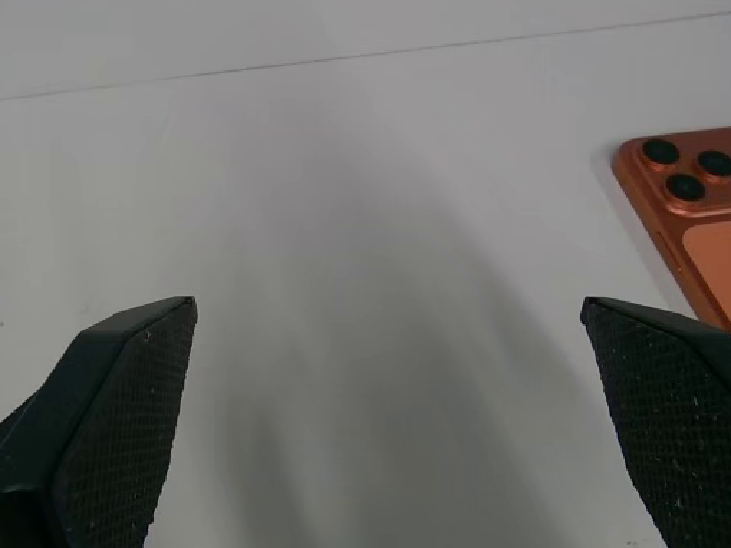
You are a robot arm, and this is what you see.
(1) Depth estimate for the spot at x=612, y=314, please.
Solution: 3.7 in
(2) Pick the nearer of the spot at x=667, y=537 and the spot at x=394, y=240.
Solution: the spot at x=667, y=537
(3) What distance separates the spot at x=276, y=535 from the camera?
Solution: 6.0 in
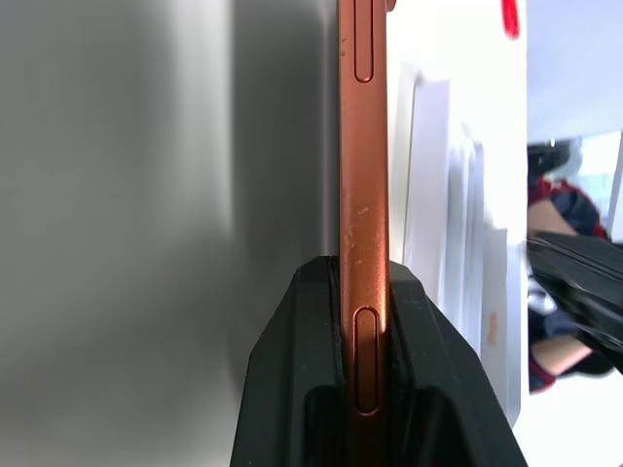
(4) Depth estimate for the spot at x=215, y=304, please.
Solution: 3.9 in
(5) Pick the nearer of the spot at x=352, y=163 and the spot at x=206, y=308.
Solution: the spot at x=352, y=163
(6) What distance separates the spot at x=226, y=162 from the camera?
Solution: 4.1 in
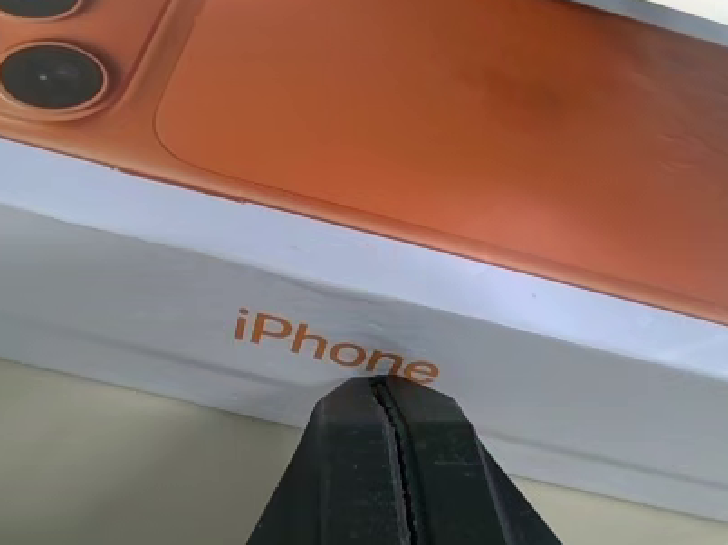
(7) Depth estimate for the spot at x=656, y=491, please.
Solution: 4.7 in
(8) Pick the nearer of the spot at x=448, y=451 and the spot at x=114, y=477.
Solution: the spot at x=448, y=451
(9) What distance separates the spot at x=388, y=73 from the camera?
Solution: 4.4 in
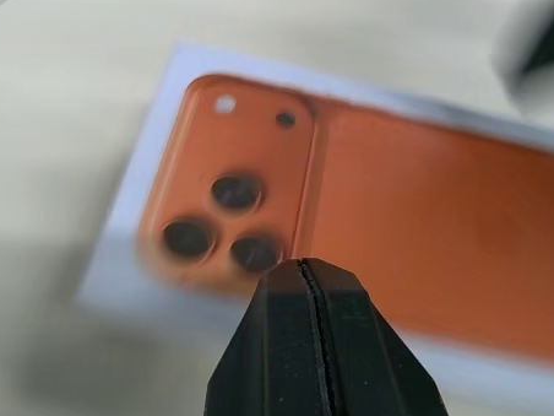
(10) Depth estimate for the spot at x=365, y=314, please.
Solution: 2.8 in
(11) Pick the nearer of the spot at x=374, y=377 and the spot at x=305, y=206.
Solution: the spot at x=374, y=377
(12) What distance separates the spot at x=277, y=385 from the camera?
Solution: 2.3 in
